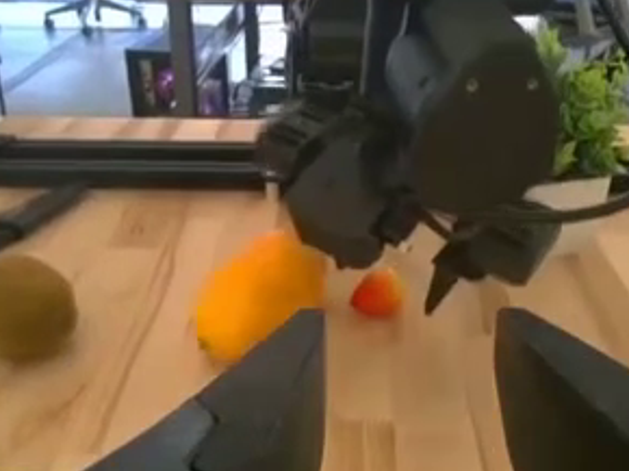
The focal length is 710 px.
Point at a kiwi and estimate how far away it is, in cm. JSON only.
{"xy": [14, 294], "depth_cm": 41.3}
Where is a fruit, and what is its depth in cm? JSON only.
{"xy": [263, 285], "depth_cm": 43.1}
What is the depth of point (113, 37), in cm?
393.8
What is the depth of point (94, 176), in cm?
64.5
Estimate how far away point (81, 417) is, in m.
0.385
